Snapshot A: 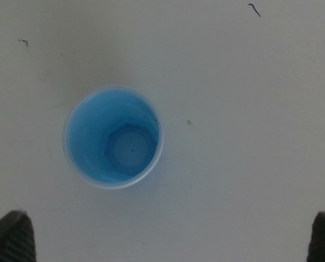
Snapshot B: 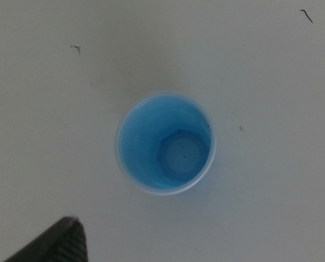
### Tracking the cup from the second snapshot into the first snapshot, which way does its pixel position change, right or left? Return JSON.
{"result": "left"}

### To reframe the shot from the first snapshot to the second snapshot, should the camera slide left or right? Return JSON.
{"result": "left"}

